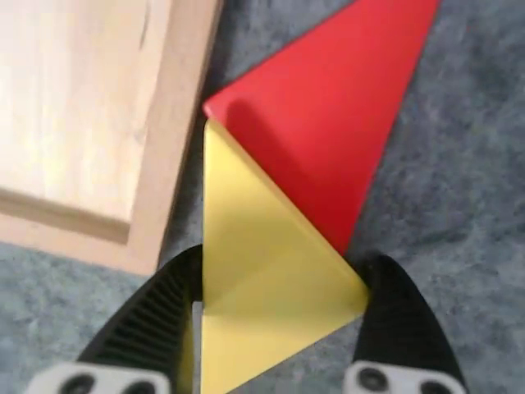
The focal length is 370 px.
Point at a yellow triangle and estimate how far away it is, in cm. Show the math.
Position in the image: (281, 290)
Edge pixels: (204, 257), (342, 259)
Span in pixels = √((342 − 204)² + (259 − 257)²) = 138 px
True span ≈ 4.0 cm
Distance = focal length × true span ÷ span in pixels = 370 × 4.0 ÷ 138 = 10.7 cm
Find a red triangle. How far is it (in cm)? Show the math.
Position in the image: (312, 112)
Edge pixels: (249, 73), (390, 126)
Span in pixels = √((390 − 249)² + (126 − 73)²) = 151 px
True span ≈ 4.0 cm
Distance = focal length × true span ÷ span in pixels = 370 × 4.0 ÷ 151 = 9.8 cm
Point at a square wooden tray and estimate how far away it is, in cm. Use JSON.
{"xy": [102, 75], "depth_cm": 9.6}
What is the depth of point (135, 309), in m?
0.088
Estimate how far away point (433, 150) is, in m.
0.106
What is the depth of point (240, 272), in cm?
10.8
